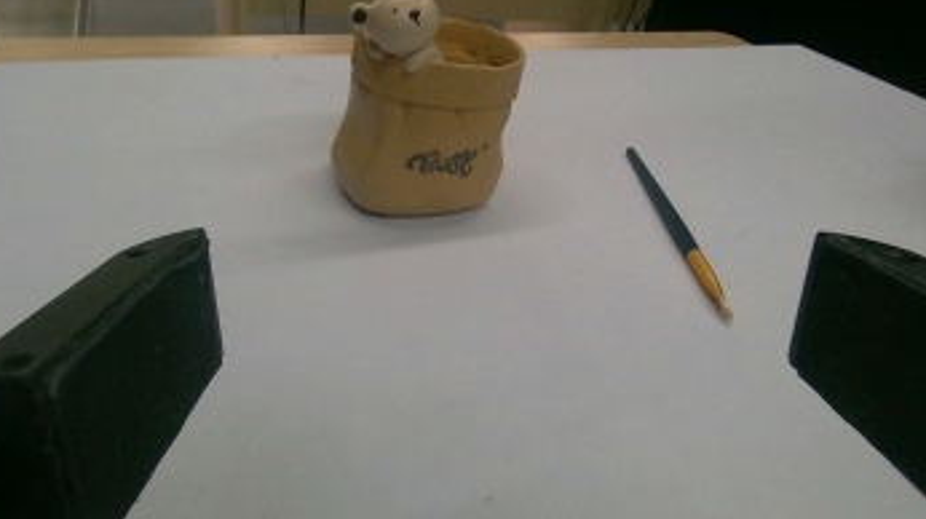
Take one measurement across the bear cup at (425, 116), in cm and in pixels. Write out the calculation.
True size ≈ 10.2 cm
Edges: (405, 216), (446, 20)
Size in the image = sqrt((446 - 405)^2 + (216 - 20)^2) = 200 px
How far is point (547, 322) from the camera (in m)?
0.240
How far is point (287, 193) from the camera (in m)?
0.284
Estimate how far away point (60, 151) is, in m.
0.285
